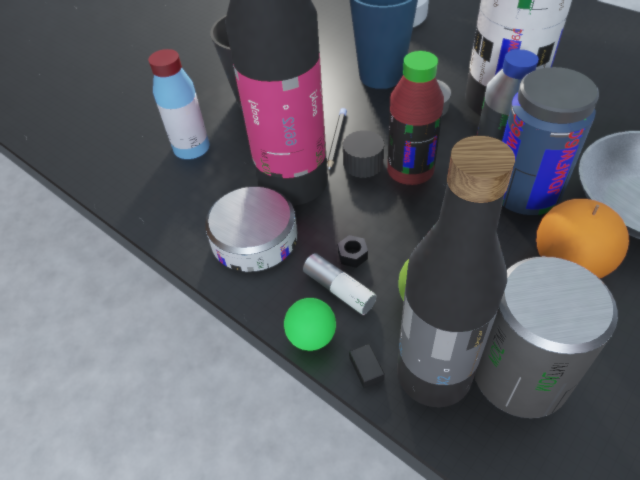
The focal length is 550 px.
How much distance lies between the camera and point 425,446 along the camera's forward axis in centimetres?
40.5

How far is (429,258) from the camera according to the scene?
0.314 metres

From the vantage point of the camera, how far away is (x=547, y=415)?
410 mm

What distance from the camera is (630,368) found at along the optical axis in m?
0.434

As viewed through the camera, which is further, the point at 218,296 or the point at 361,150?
the point at 361,150

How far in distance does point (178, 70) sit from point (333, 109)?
0.197 meters

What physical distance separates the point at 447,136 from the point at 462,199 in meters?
0.372

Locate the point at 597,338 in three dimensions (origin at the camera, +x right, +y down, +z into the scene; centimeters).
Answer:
(16.8, 6.0, 33.3)

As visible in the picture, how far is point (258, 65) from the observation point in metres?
0.443

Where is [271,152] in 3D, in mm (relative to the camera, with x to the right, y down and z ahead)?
(-46, -82, 515)

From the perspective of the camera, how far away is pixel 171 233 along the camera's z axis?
55.4 cm

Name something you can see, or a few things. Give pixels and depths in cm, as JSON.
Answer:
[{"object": "block", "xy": [366, 366], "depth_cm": 43.5}, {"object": "cap", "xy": [363, 153], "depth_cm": 57.1}]

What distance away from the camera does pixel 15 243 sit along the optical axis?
5.229 feet

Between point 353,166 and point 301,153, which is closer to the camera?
point 301,153

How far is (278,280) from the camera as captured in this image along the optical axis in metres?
0.509

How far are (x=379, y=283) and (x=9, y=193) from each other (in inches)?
63.72

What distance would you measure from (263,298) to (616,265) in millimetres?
302

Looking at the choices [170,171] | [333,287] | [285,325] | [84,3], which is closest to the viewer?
[285,325]
